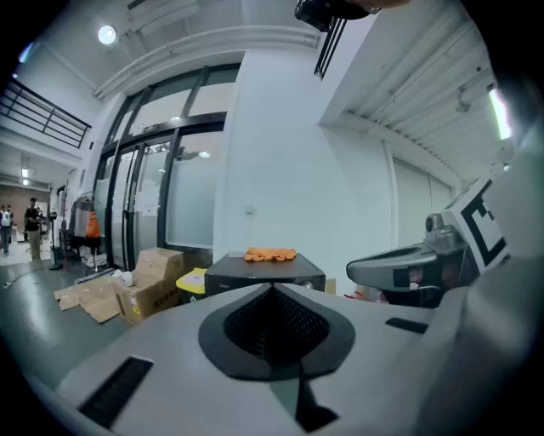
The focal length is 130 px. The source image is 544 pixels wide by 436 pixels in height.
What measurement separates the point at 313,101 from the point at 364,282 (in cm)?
228.1

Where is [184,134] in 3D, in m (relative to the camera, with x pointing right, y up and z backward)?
(-1.486, 1.429, -1.703)

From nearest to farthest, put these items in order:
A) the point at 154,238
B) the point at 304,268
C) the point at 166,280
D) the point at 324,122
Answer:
the point at 304,268 → the point at 166,280 → the point at 324,122 → the point at 154,238

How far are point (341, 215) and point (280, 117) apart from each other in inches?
56.95

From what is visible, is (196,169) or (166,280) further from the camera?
(196,169)

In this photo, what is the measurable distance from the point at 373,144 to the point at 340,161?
32.14 inches

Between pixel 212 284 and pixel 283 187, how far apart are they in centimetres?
114.7

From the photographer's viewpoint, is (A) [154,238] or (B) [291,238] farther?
(A) [154,238]

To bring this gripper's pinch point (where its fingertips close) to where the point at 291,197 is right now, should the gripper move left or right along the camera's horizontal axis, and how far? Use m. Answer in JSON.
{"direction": "right", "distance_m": 0.215}

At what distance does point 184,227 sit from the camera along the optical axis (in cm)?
164.2

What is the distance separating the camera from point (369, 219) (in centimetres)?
144.3

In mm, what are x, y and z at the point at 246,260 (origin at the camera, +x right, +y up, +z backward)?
(-163, -270, -818)

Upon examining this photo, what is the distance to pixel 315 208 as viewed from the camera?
1.402 meters

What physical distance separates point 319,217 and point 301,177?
0.497 m

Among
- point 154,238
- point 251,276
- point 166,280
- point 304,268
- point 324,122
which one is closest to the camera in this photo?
point 251,276

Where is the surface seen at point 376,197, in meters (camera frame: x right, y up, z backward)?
(1.427, 0.301, -1.466)

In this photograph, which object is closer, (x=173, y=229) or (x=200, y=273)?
(x=200, y=273)

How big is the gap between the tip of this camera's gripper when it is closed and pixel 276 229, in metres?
1.263

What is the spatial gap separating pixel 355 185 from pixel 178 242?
2.557m

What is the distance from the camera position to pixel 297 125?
55.99 inches

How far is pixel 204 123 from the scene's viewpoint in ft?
5.253

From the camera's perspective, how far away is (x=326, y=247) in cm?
139.4

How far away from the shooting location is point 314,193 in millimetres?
1408

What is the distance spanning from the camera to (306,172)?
141.0 centimetres

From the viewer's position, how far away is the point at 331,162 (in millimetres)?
1434

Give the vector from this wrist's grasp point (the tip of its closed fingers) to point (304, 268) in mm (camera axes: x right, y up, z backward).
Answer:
(179, -227, -579)

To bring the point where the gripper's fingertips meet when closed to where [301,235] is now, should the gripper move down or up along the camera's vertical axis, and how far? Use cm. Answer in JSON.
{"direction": "down", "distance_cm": 12.6}
